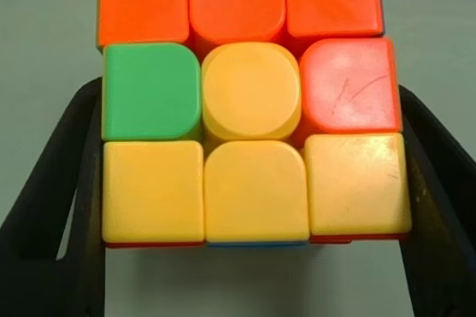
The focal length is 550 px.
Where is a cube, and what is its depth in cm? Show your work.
Location: (252, 90)
Edges: (202, 92), (300, 89)
Apparent span = √((300 − 202)² + (92 − 89)²) = 98 px
Physical span ≈ 1.9 cm
Distance from the camera = focal length × physical span ÷ apparent span = 550 × 1.9 ÷ 98 = 10.7 cm
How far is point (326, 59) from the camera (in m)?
0.109
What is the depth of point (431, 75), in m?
0.163
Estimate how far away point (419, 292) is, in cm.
10.1
